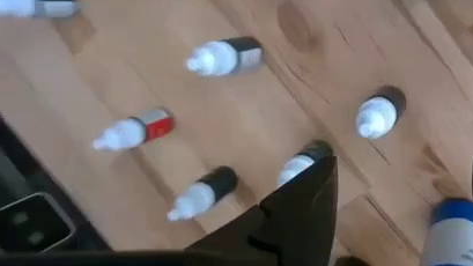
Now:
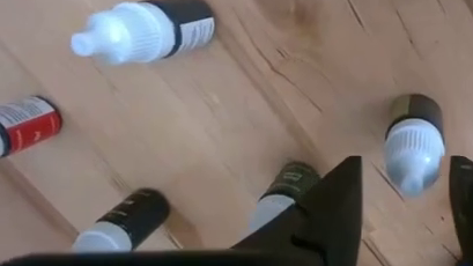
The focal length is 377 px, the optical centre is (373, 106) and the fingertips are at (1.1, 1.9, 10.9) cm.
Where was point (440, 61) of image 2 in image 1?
[400, 63]
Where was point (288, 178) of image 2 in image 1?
[310, 147]
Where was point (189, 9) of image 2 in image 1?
[245, 44]
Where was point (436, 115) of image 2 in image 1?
[400, 99]
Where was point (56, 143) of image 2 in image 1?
[169, 138]
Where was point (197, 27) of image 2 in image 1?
[250, 53]
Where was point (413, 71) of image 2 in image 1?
[384, 71]
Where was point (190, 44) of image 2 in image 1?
[246, 63]
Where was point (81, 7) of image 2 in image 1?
[185, 48]
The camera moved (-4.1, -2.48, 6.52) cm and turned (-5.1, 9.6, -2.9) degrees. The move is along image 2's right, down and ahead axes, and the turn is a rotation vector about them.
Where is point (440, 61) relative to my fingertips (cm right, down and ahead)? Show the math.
Match in image 1: (400, 63)
Lens distortion: small
Without the rotation = (400, 63) rotated by (5.1, -9.6, 2.9) degrees = (340, 28)
Parallax in x = 340 - 440 = -100 px
Pixels from centre = 340 - 373 = -33 px
Depth = (focal length * move right - pixels from centre * move ahead) / parallax = (377 * (-4.1) - (-33) * 6.52) / (-100) = (-1545.7 - (-215.16)) / (-100) = -1330.54 / (-100) = 13.3 cm
Right of the camera = (x - centre x) * depth / focal length = (440 - 373) * 13.3 / 377 = 2.4 cm
Down from the camera = (y - centre y) * depth / focal length = (61 - 106) * 13.3 / 377 = -1.6 cm
Offset = (right, down, depth) - fingertips = (2.4, -1.6, 13.3) - (1.1, 1.9, 10.9) = (1.3, -3.5, 2.4) cm
Between the fingers? no
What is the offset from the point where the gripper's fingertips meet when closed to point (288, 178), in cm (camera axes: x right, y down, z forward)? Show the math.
Match in image 1: (310, 147)
Lens distortion: small
Without the rotation = (310, 147) rotated by (5.1, -9.6, 2.9) degrees = (242, 109)
Parallax in y = 109 - 178 = -69 px
Pixels from centre = 109 - 106 = 3 px
Depth = (focal length * move down - pixels from centre * move ahead) / parallax = (377 * (-2.48) - 3 * 6.52) / (-69) = (-934.96 - 19.56) / (-69) = -954.52 / (-69) = 13.8 cm
Right of the camera = (x - centre x) * depth / focal length = (288 - 373) * 13.8 / 377 = -3.1 cm
Down from the camera = (y - centre y) * depth / focal length = (178 - 106) * 13.8 / 377 = 2.6 cm
Offset = (right, down, depth) - fingertips = (-3.1, 2.6, 13.8) - (1.1, 1.9, 10.9) = (-4.2, 0.7, 2.9) cm
Between the fingers? no
